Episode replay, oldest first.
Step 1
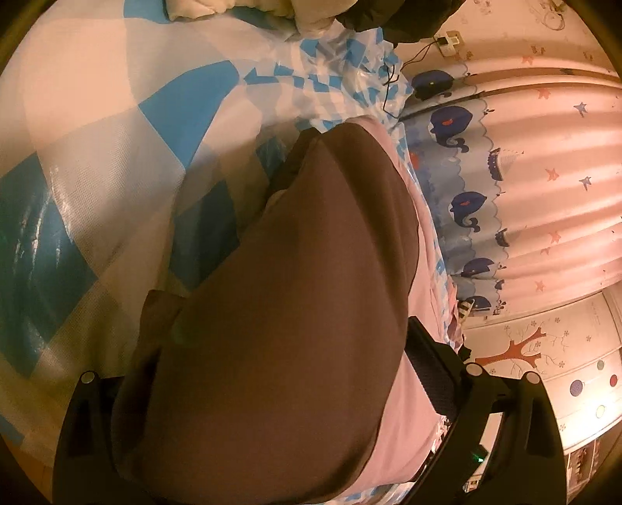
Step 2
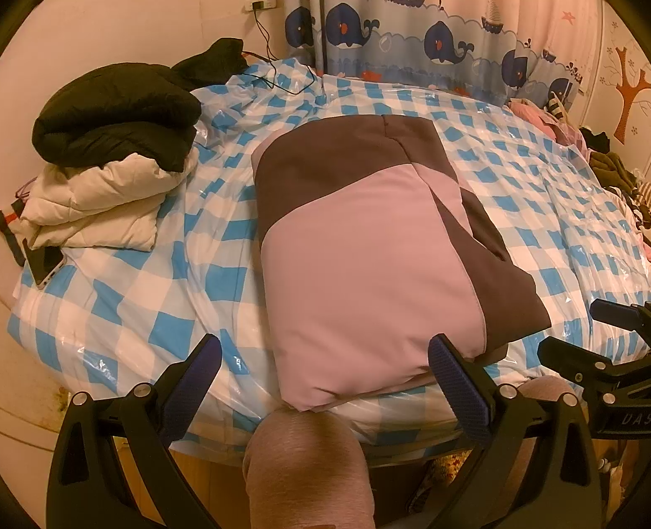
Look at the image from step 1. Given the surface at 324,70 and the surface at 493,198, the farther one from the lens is the surface at 493,198.
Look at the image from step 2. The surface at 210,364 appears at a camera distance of 3.8 inches.
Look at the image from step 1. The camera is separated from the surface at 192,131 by 3.5 inches.
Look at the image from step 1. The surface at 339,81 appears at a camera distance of 15.7 inches.
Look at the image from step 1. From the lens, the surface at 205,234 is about 4.0 inches away.
